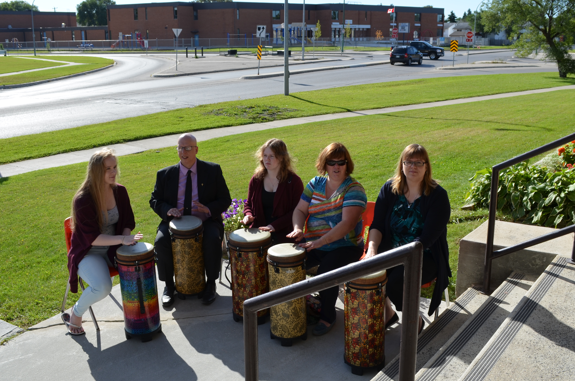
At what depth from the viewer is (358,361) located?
396 cm

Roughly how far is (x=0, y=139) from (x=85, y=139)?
269 cm

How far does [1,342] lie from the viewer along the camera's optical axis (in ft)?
15.4

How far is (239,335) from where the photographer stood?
4.67 metres

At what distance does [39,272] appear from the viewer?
6.37 m

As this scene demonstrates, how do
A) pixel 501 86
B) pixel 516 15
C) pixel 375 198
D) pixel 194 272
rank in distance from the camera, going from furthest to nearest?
1. pixel 516 15
2. pixel 501 86
3. pixel 375 198
4. pixel 194 272

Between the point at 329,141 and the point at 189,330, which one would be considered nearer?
the point at 189,330

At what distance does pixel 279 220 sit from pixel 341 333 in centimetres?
120

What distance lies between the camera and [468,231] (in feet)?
21.9

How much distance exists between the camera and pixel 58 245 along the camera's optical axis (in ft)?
23.7

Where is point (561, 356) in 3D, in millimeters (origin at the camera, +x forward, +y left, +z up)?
(3257, -1606, -974)

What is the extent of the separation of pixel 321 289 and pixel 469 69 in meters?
39.7

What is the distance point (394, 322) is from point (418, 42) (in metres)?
52.3

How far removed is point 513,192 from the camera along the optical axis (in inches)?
268

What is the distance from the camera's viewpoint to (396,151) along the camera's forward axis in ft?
38.2

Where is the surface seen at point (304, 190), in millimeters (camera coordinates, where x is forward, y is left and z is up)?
(5066, -155, 3)

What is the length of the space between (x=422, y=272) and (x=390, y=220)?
0.48 meters

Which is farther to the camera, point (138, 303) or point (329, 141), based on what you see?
point (329, 141)

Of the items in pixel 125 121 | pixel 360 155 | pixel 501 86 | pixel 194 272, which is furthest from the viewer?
pixel 501 86

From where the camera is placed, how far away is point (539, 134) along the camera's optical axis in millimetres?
12836

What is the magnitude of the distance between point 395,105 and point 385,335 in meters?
17.2

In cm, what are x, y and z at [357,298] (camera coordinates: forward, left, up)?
(389, -49, -76)

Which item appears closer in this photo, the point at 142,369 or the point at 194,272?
the point at 142,369
